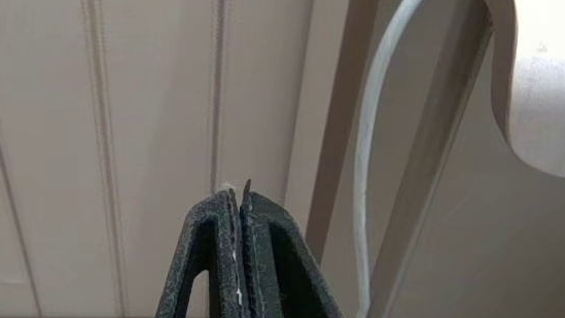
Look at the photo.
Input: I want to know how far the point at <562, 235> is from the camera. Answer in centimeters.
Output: Looks like 81.3 cm.
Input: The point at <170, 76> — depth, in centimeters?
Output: Approximately 68.1 cm.
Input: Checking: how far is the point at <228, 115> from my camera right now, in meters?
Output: Roughly 0.721 m.
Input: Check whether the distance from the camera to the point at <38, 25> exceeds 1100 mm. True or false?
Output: False.
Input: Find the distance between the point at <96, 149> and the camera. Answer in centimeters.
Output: Around 72.6 cm.
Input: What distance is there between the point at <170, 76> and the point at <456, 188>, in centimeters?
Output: Looks like 33.0 cm.
